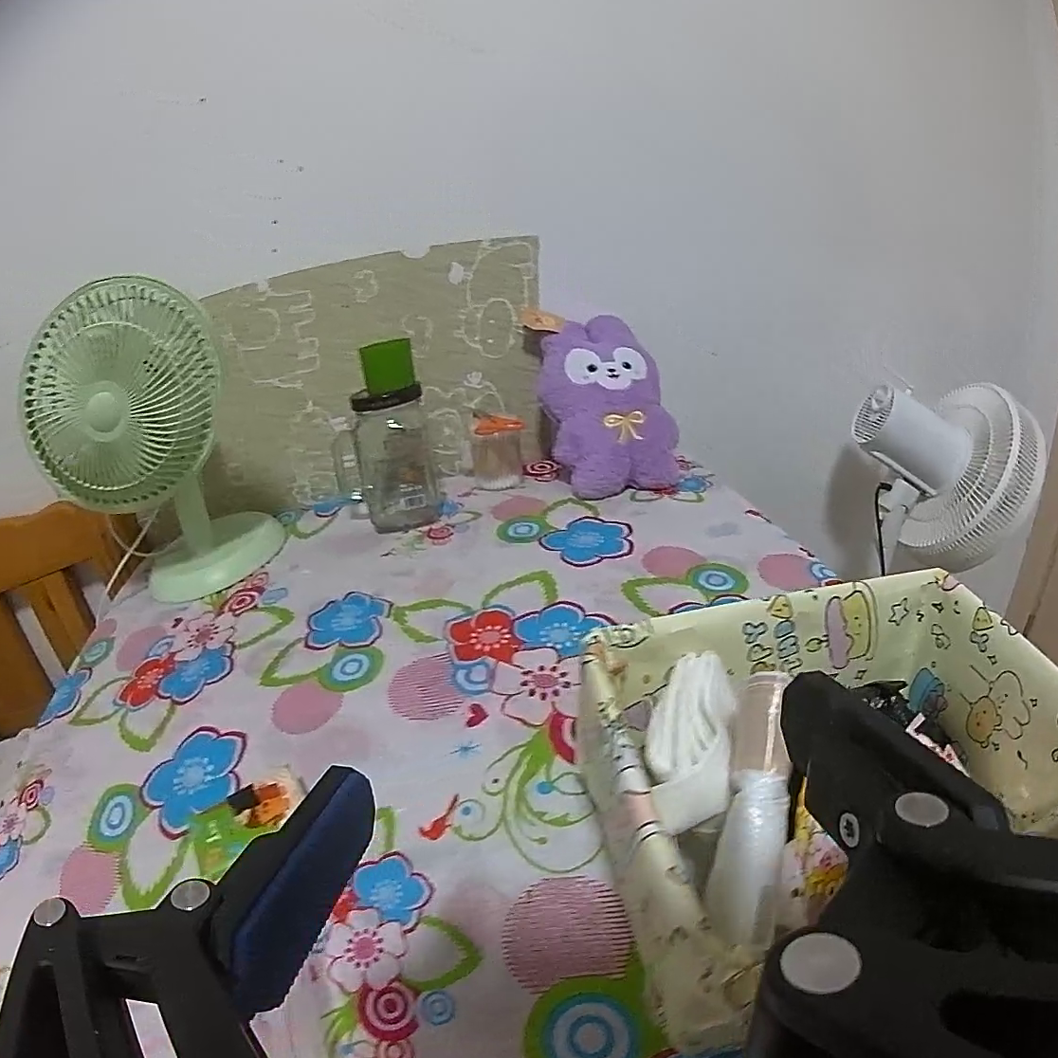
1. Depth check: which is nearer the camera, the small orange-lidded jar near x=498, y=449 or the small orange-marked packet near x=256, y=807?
The small orange-marked packet
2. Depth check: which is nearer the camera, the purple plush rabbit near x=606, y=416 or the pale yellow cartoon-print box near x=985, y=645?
The pale yellow cartoon-print box
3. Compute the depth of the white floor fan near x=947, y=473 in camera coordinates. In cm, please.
67.4 cm
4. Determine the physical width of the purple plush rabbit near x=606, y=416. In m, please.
0.119 m
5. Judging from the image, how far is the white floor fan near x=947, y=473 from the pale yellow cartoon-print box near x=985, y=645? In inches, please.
21.7 in
